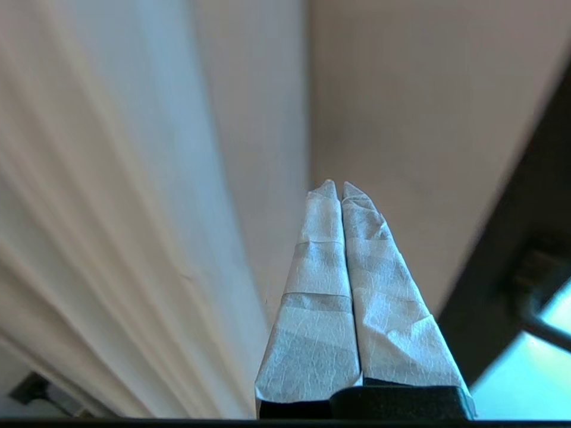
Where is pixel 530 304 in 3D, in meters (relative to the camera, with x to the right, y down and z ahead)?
(0.277, 0.102, 0.417)

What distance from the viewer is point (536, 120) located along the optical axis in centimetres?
30.1

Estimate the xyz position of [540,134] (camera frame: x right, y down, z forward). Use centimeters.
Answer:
(20.9, -6.5, 30.6)

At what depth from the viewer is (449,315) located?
0.516 meters

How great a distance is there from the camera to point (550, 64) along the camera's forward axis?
27.1 cm

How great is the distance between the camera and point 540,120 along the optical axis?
11.77 inches

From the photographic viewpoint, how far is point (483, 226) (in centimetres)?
39.2

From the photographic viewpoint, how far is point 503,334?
1.561 feet

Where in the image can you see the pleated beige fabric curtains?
(91, 197)

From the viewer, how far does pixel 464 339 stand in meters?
0.531

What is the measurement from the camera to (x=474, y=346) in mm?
527
